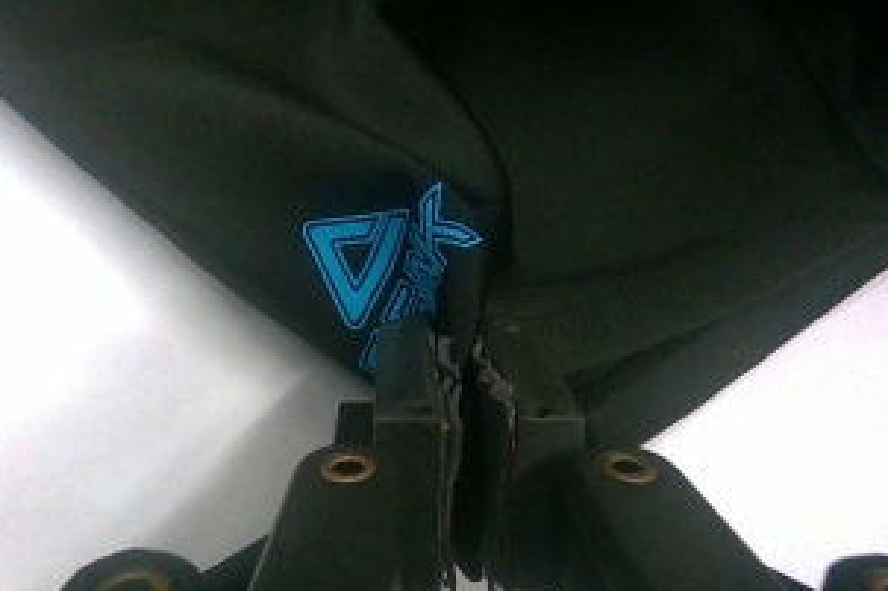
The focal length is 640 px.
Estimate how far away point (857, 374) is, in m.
0.140
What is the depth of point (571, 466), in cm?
7.6
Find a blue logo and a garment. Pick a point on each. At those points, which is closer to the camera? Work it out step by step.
Blue logo: pixel (374, 251), depth ≈ 11.5 cm
Garment: pixel (621, 172), depth ≈ 15.0 cm
Depths: 11.5 < 15.0
Closer to the camera: blue logo
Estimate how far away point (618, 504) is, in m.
0.067
